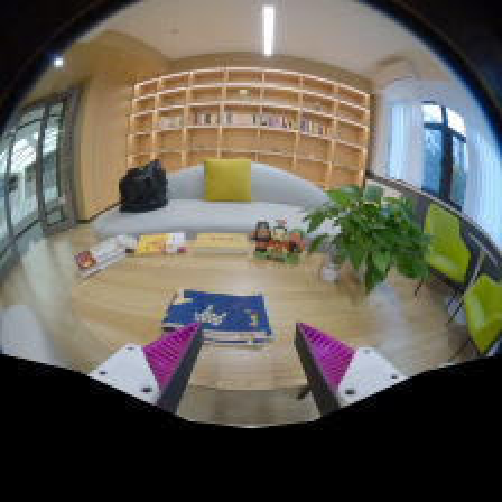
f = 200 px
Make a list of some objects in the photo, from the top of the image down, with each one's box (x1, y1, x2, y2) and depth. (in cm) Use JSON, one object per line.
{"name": "wooden bookshelf", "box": [128, 67, 370, 188], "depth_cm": 252.5}
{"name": "black bag", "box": [119, 159, 168, 213], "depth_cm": 112.7}
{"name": "yellow pillow", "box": [202, 159, 253, 202], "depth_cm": 149.3}
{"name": "gray sofa", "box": [92, 164, 336, 244], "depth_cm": 165.3}
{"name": "green potted plant", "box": [303, 184, 433, 294], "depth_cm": 45.5}
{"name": "colorful figurine", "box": [267, 220, 287, 262], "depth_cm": 69.8}
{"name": "colorful figurine", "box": [251, 222, 271, 255], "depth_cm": 71.1}
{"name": "colorful figurine", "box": [285, 229, 305, 264], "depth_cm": 70.2}
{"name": "yellow book", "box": [195, 233, 249, 253], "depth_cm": 74.0}
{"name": "yellow book", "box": [134, 233, 186, 255], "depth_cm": 73.1}
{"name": "red and white book", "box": [74, 238, 128, 278], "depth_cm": 59.3}
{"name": "blue book", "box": [161, 289, 271, 345], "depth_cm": 45.5}

